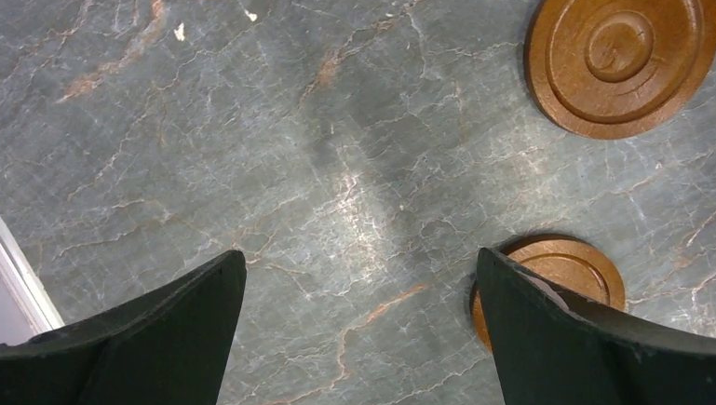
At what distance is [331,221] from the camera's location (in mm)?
290

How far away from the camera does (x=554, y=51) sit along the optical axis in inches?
9.45

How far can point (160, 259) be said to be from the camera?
306 mm

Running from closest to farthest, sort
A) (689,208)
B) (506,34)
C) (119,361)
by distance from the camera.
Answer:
(119,361), (506,34), (689,208)

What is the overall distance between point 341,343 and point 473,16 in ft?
0.83

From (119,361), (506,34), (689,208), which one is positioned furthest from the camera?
(689,208)

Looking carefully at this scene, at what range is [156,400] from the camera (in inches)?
3.39

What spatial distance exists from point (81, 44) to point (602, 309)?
1.043 ft

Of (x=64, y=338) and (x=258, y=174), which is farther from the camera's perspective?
(x=258, y=174)

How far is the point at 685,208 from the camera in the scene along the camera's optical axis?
0.27 m

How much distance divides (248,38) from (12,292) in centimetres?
27.8

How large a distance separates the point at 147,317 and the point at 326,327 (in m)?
0.24

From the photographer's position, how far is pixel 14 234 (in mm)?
305

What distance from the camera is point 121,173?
287 mm

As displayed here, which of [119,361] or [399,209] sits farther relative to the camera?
[399,209]

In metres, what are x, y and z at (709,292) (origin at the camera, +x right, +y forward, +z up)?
(0.261, 0.291, -0.067)

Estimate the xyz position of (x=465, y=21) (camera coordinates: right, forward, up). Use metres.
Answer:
(0.066, 0.247, 0.111)

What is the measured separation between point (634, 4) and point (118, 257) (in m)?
0.39

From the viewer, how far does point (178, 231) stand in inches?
11.73

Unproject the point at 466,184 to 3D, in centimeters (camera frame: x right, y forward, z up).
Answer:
(7.5, 27.7, 1.2)

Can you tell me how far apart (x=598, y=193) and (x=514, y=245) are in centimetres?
6.6

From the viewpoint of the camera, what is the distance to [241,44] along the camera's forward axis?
0.26 m
